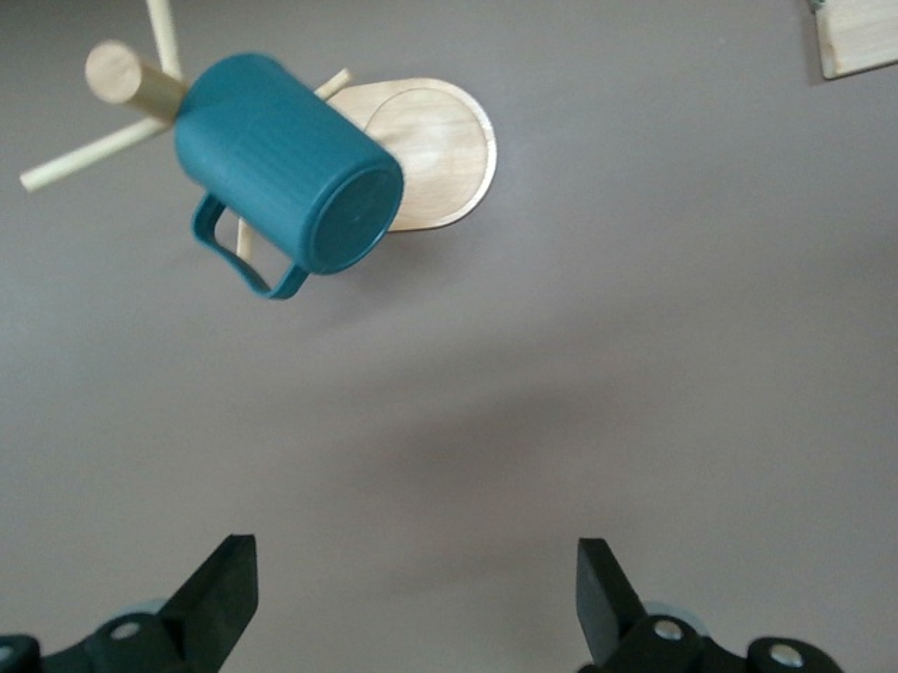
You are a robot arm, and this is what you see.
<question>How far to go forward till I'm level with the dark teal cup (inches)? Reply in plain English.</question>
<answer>I'd say 4.3 in.</answer>
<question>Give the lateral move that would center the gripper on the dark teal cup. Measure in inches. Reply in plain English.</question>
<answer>3.0 in left, approximately.</answer>
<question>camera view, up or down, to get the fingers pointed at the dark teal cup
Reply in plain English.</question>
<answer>Up.</answer>
